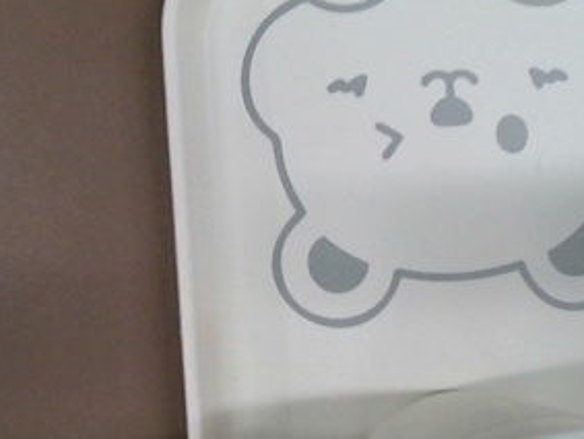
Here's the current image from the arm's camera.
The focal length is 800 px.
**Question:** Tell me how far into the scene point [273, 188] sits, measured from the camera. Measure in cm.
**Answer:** approximately 19.9 centimetres

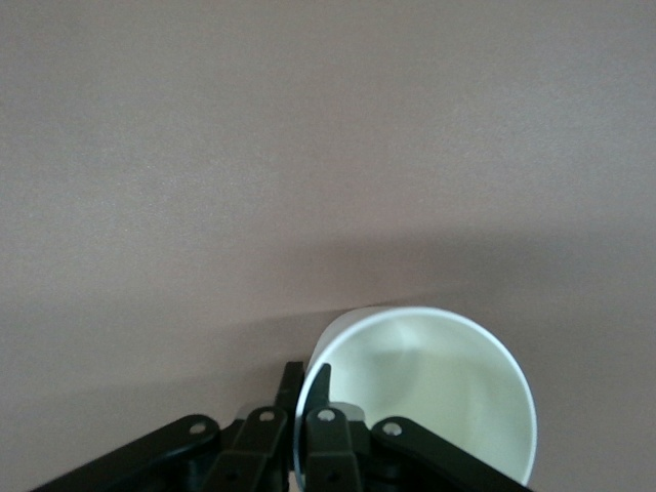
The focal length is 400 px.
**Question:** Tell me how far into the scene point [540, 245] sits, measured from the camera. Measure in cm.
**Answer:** approximately 20.3 centimetres

